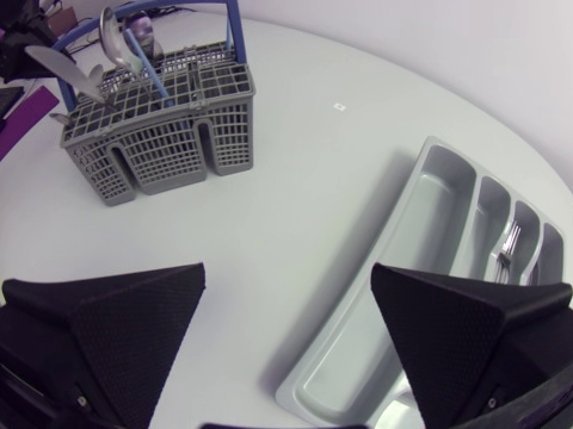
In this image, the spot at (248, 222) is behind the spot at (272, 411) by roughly 10.3 cm.
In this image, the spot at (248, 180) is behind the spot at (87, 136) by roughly 12.7 cm.
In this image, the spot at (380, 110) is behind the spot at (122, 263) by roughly 15.6 cm.
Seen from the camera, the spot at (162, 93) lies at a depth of 23.9 cm.
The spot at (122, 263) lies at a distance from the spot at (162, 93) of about 19.6 cm.
